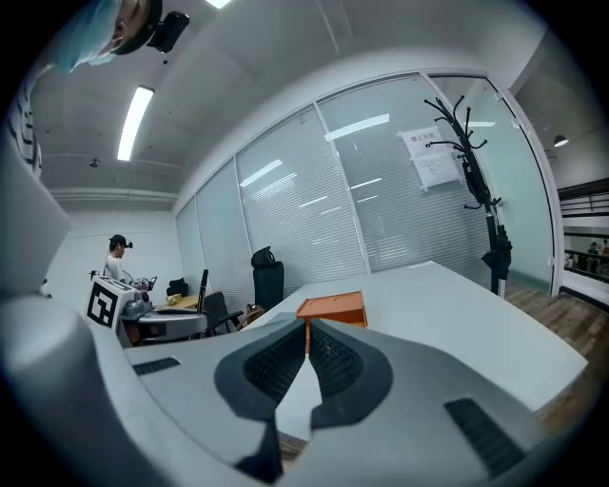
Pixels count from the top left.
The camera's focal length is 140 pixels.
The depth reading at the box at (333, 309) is 0.48 m.
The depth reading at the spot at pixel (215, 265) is 1.83 m.
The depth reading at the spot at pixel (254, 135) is 1.35 m.
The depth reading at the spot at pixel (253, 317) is 1.13 m.
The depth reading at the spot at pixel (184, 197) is 2.22 m.
